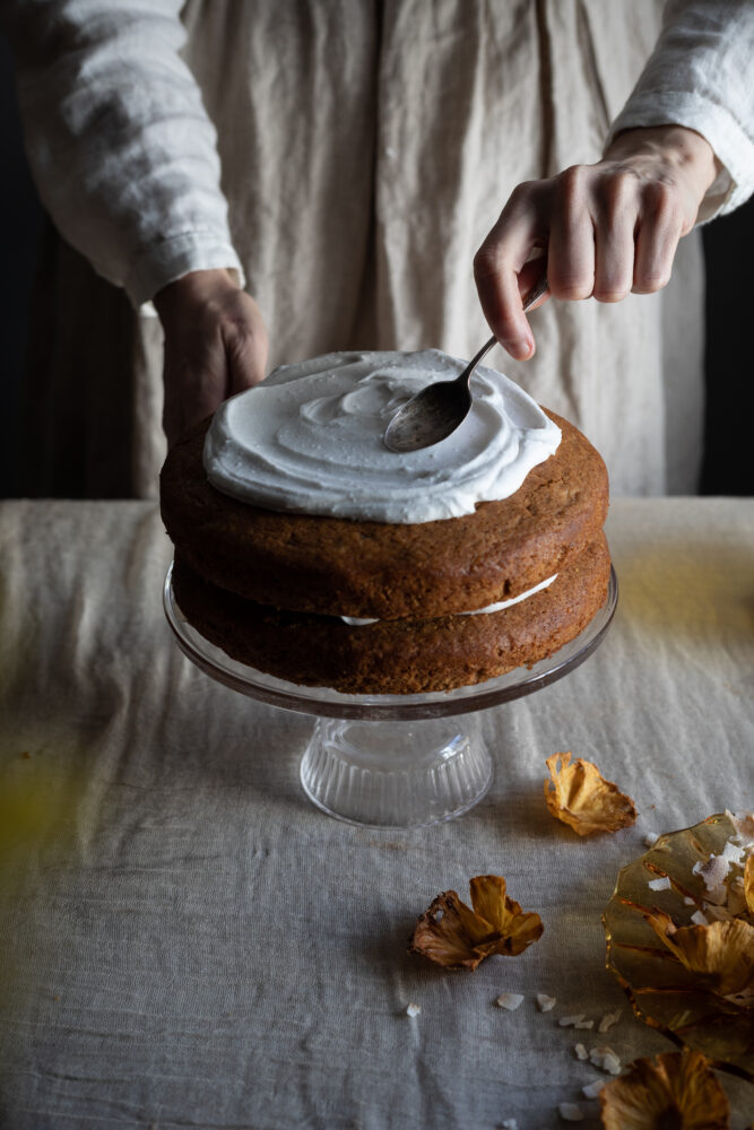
**Question:** Do you know how wide the cake is?
**Answer:** 20.7 centimeters

**Question:** how far away is the white frosting @ column 351, row 454 from the camera in this shot
**Answer:** 77.3 centimeters

**Question:** What's your best estimate of how long the white frosting @ column 351, row 454 is?
**Answer:** 17.0 centimeters

